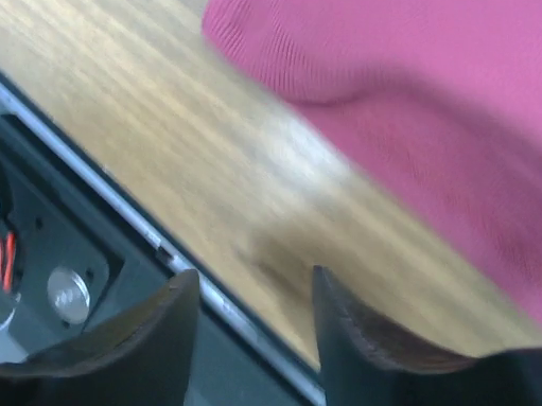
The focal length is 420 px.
Q1. the spot at (462,125) vs the spot at (378,351), which is further away
A1. the spot at (462,125)

Q2. Of the spot at (504,265) and the spot at (36,311), which sits deeper in the scene?
A2. the spot at (36,311)

Q3. camera to the spot at (30,155) distance pls
Give it in cm. A rough figure will do. Spell it out.
A3. twenty-two centimetres

Q4. Where along the depth axis is the spot at (53,263), counting from the camera? Give it in cm. A rough figure will do. Spell it out.
A4. twenty-two centimetres

Q5. Along the viewing direction, how far away is the spot at (354,229)? Give it in cm. A rough figure will do. Spell it out.
A5. sixteen centimetres

Q6. What's the 3D distance the spot at (36,311) to the spot at (53,263)? Give it in cm. A rough figure will do. Spell it out.
A6. four centimetres

